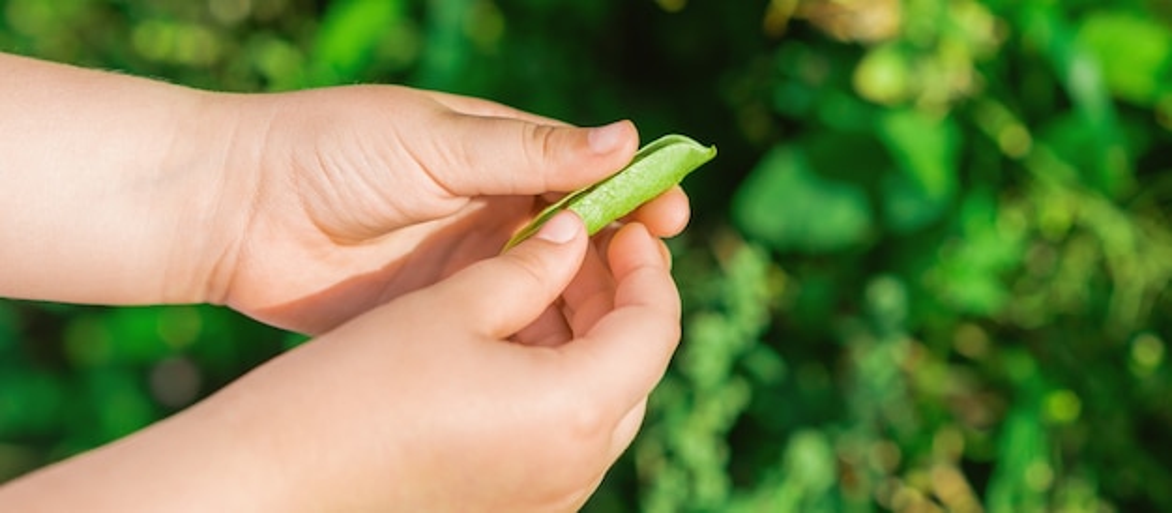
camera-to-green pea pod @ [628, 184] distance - 48.3 cm
